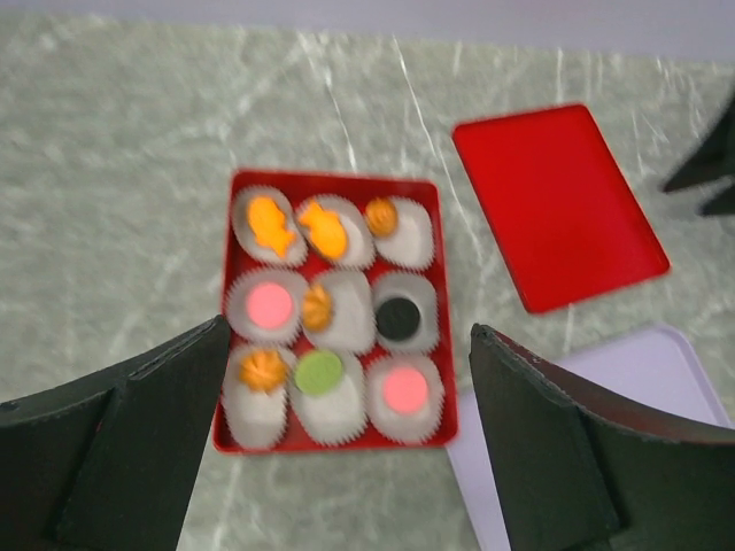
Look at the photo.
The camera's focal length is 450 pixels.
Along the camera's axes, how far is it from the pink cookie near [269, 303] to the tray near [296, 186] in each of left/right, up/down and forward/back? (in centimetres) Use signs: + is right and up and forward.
(+2.4, +11.5, +1.4)
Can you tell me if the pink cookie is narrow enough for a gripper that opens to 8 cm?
Yes.
